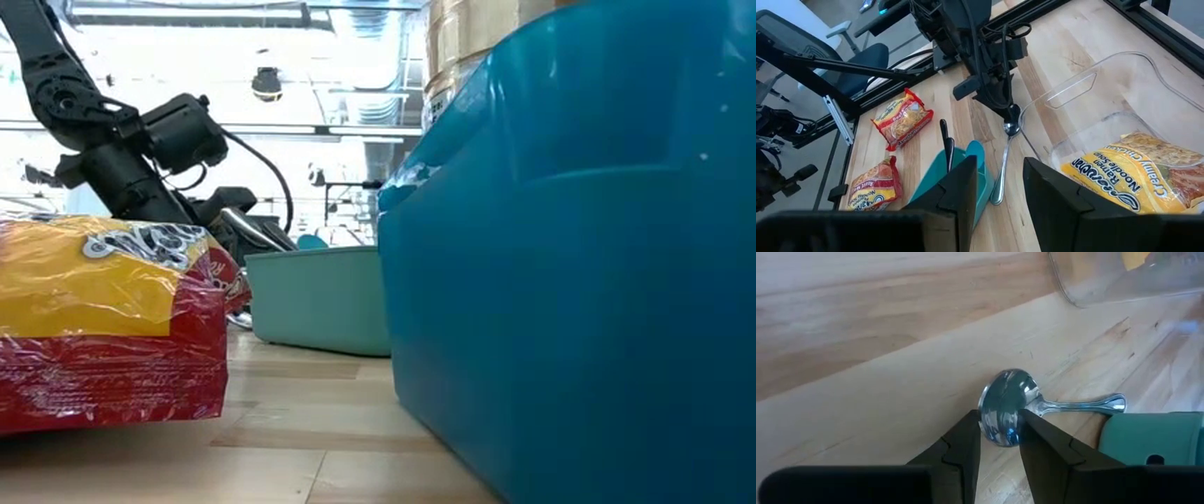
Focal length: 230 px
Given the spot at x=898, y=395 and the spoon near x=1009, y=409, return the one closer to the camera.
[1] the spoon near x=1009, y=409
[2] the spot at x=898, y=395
[2]

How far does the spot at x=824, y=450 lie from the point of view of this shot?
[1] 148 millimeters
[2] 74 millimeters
[2]

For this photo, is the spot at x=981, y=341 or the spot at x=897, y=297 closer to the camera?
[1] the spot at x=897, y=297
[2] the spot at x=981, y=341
[1]

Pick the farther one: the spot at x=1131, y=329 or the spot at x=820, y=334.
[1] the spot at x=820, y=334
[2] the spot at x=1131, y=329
[2]

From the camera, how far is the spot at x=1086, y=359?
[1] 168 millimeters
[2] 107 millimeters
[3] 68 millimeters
[1]

